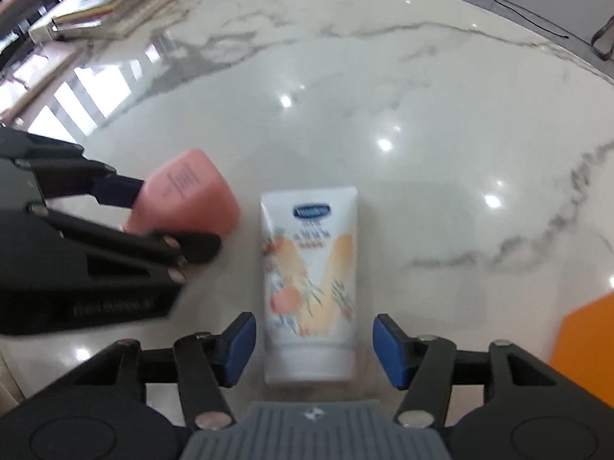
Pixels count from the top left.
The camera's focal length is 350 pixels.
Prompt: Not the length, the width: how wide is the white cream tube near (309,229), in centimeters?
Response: 4.1 centimeters

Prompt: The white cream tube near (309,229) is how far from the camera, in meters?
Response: 0.162 meters

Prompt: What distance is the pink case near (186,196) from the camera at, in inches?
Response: 6.7 inches

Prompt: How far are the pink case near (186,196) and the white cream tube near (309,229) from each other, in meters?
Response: 0.067 meters

